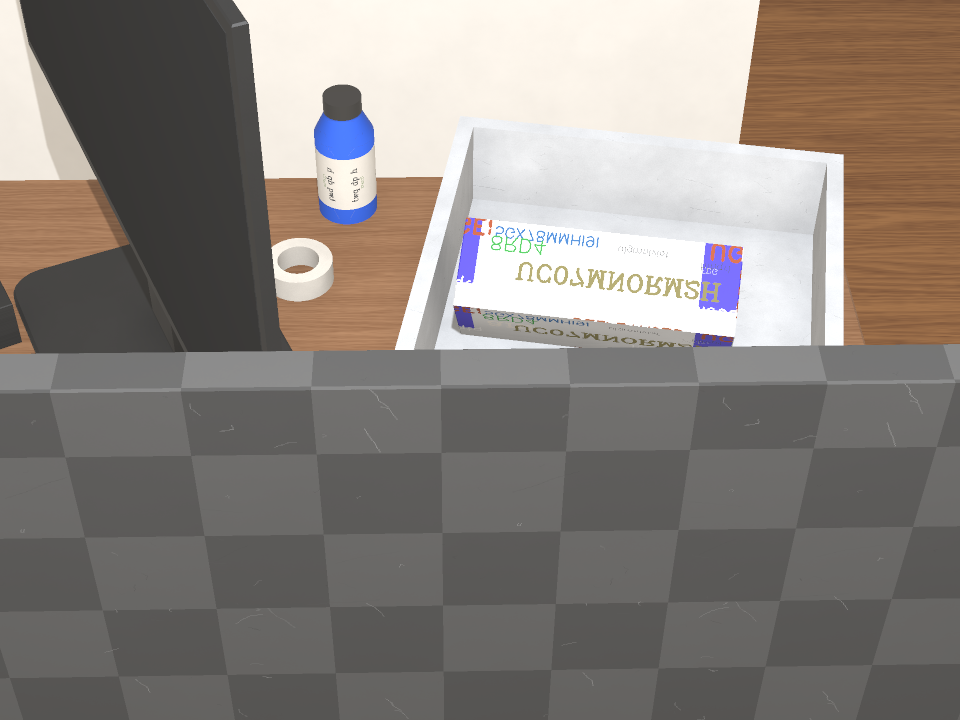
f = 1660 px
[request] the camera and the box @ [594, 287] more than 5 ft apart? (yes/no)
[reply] No.
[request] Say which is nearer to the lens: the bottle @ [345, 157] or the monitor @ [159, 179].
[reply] The monitor.
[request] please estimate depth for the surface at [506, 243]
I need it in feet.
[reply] 3.9 ft.
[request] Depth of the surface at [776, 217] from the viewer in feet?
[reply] 4.3 ft.
